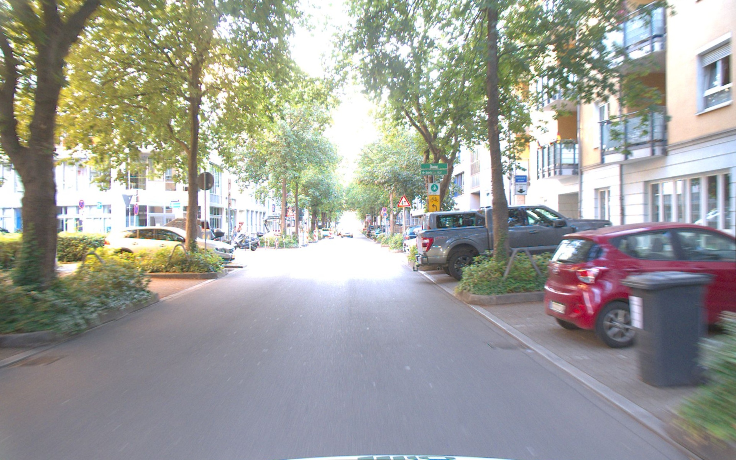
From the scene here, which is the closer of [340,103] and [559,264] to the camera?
[559,264]

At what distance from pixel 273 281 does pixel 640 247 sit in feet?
36.1

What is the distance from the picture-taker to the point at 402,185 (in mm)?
36669

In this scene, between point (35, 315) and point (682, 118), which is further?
point (682, 118)

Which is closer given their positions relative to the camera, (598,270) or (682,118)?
(598,270)

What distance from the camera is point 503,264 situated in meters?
13.1

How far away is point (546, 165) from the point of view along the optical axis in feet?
86.4

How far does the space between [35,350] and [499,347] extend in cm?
619

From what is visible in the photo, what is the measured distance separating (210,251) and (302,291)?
7.88 meters

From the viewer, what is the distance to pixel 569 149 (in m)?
24.4

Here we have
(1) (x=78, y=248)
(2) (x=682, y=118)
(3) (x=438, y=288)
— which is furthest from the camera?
(1) (x=78, y=248)

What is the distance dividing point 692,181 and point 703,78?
2.61 meters

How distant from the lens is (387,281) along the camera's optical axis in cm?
1747

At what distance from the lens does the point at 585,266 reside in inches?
320

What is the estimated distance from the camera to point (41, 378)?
6.68 metres

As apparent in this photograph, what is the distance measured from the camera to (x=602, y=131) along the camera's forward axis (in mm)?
20085

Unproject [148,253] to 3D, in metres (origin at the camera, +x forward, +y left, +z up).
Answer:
(20.33, 7.42, -0.84)

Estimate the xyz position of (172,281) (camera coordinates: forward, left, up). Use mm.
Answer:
(18113, 5896, -1544)

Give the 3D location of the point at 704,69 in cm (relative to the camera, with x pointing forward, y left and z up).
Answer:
(1615, -862, 389)

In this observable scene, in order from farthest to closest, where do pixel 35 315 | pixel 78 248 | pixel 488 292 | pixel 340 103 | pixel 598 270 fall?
pixel 78 248 → pixel 340 103 → pixel 488 292 → pixel 35 315 → pixel 598 270

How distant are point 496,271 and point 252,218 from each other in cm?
6014

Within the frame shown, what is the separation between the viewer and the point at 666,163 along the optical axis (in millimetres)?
17855

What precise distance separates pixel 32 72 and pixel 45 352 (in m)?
4.37
